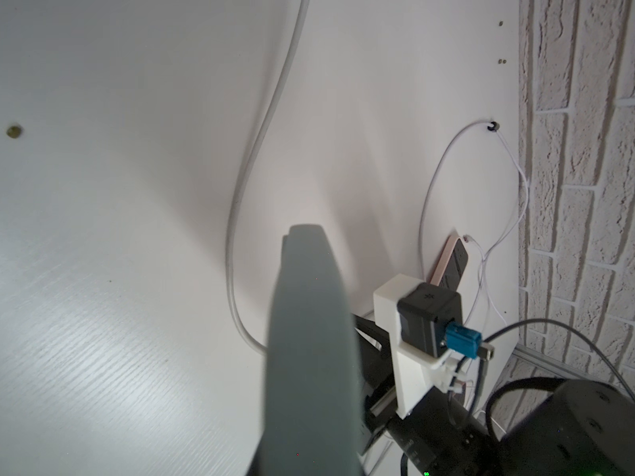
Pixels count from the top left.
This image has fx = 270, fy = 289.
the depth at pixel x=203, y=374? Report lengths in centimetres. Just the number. 21.1
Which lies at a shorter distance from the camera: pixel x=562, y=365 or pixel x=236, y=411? pixel x=236, y=411
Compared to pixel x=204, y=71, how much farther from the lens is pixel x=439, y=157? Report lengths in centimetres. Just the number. 18.7
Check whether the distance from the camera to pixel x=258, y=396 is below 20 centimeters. No
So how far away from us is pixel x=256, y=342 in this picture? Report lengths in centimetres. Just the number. 23.5
